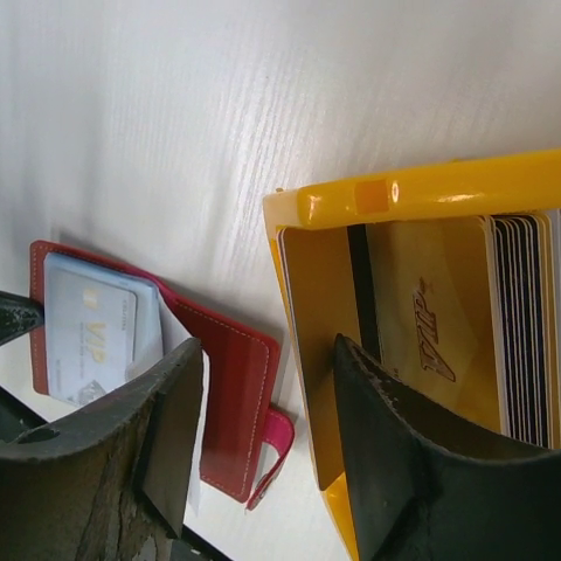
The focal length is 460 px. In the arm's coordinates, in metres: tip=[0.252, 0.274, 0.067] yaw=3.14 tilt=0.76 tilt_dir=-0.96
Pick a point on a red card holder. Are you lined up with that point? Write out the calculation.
Red card holder: pixel (242, 421)
Going straight down, the gripper lands at: (331, 302)
Error right in the image ≈ -0.042 m
Error up in the image ≈ -0.068 m
Image right, in the arm's axes = (cos(yaw), sin(yaw)) = (cos(3.14), sin(3.14)) = (-1.000, 0.002)
Image up, in the arm's axes = (-sin(yaw), cos(yaw)) = (-0.002, -1.000)
Move = error right × image right + error up × image up = -0.042 × (-1.000, 0.002) + (-0.068) × (-0.002, -1.000) = (0.042, 0.068) m
Goal = tip + move = (0.252, 0.274) + (0.042, 0.068) = (0.294, 0.342) m
Length of the move = √(0.042² + 0.068²) = 0.080 m
Lined up (within 0.02 m)? 0.080 ≥ 0.02, so no
